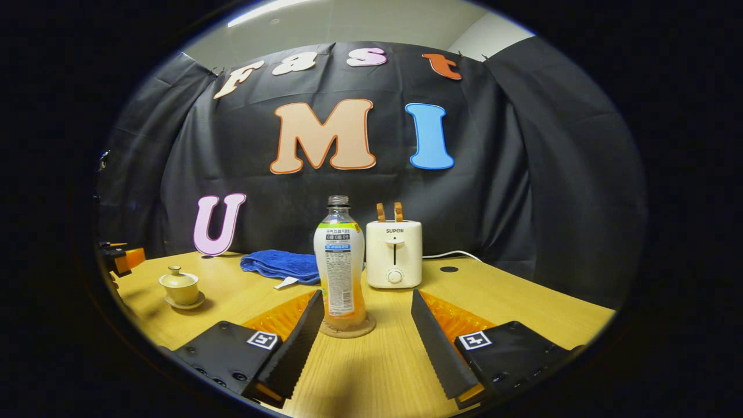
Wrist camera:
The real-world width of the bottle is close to 5.8 cm.
